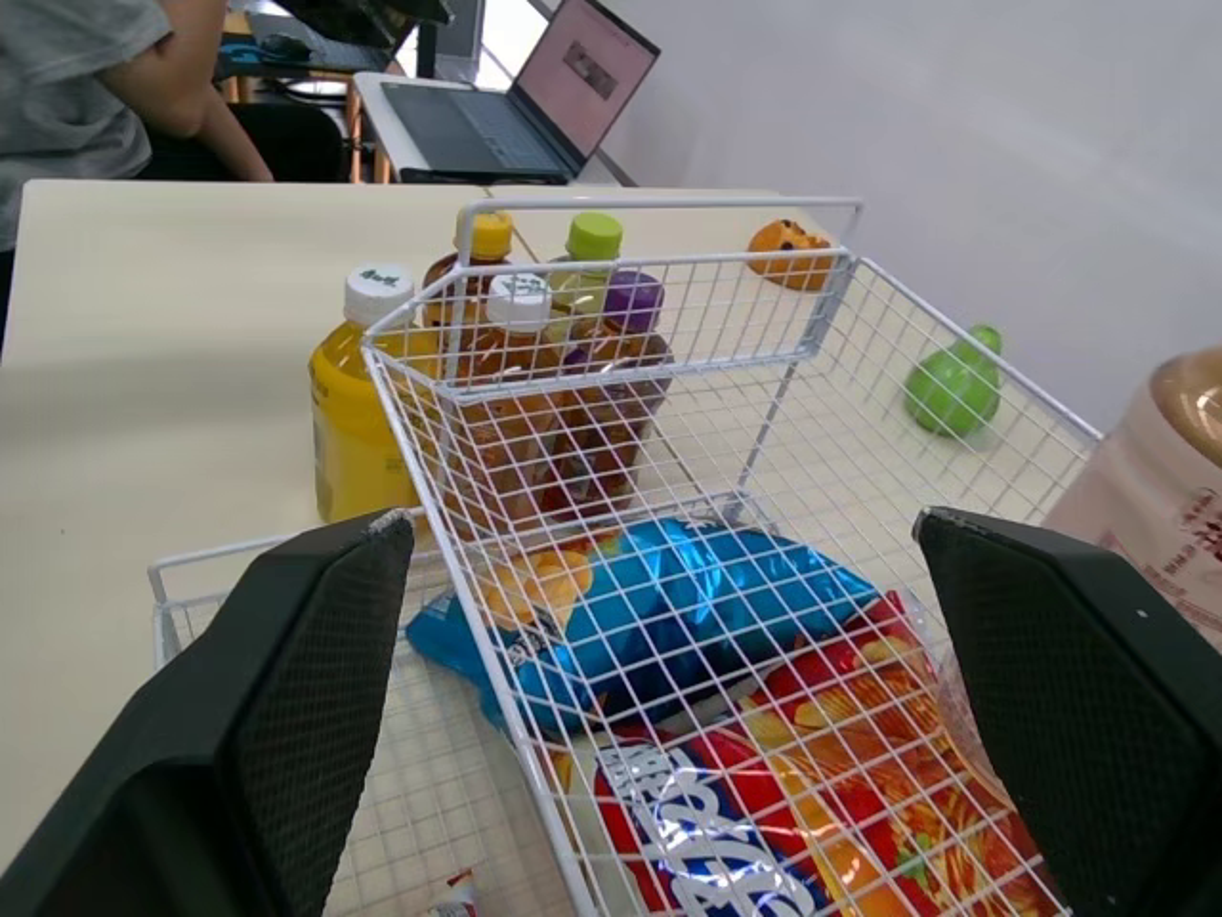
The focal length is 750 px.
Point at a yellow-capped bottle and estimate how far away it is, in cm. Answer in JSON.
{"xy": [363, 476], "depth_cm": 34.8}
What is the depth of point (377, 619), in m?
0.086
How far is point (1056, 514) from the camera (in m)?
0.173
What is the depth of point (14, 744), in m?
0.290
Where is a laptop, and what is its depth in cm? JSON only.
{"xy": [537, 132], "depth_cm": 119.0}
